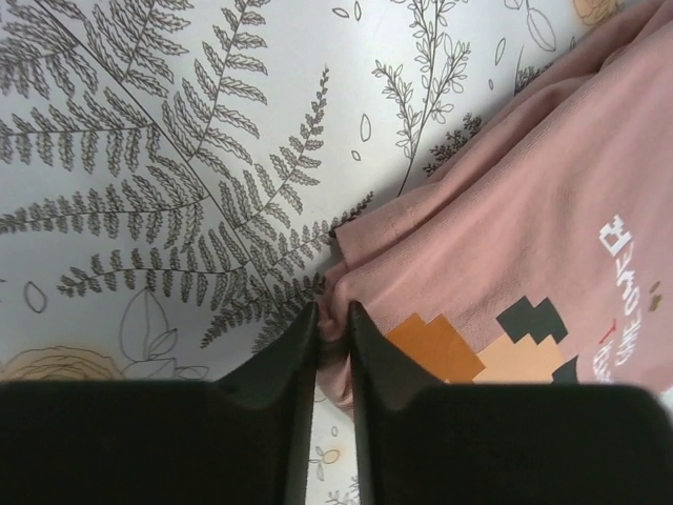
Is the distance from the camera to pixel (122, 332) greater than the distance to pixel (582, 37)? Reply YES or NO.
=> NO
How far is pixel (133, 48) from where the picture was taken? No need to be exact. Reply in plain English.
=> Depth: 101 millimeters.
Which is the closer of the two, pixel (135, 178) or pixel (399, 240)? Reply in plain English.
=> The closer one is pixel (135, 178).
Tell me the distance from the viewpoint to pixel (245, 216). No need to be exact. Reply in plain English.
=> Its depth is about 129 millimeters.
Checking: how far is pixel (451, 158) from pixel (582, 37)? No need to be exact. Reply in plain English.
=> roughly 79 millimeters
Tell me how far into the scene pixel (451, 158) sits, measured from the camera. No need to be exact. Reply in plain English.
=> Maybe 143 millimeters.
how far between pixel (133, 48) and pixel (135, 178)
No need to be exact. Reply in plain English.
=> About 32 millimeters.
